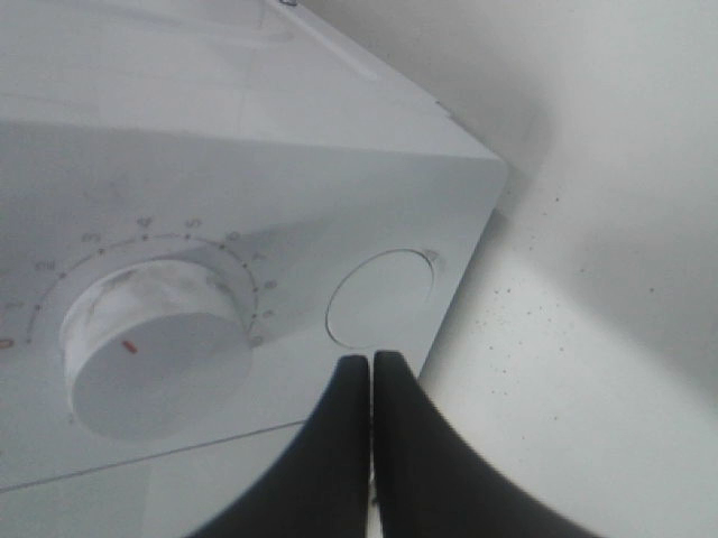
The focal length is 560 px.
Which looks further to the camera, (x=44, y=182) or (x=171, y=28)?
(x=171, y=28)

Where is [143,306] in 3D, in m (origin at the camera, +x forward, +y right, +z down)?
(0.105, -0.040, 0.011)

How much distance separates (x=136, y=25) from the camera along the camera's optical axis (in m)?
0.147

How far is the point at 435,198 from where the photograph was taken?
5.64 inches

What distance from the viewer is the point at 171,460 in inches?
5.99

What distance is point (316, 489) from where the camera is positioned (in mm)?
71

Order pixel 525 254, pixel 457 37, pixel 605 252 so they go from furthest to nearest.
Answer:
pixel 457 37, pixel 525 254, pixel 605 252

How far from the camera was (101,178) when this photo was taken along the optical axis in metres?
0.101

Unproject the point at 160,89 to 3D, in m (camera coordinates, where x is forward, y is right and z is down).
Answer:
(0.116, -0.041, -0.033)

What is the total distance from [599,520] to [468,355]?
0.061 metres

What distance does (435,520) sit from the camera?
0.063m

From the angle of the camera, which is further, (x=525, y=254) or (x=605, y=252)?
(x=525, y=254)

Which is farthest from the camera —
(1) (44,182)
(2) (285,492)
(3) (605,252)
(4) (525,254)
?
(4) (525,254)

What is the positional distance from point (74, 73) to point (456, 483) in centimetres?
10.0

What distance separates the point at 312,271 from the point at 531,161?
0.080 meters

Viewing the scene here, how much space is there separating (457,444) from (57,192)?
7.9cm

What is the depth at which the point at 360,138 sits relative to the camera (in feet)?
0.425

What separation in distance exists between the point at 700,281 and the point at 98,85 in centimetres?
13.6

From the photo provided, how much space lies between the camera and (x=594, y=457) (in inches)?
6.08

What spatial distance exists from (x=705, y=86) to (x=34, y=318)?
0.153 m

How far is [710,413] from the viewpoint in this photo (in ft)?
0.425

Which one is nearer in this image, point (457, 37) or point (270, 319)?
point (270, 319)

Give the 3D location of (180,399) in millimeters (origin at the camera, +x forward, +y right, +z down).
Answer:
(118, -37, 31)
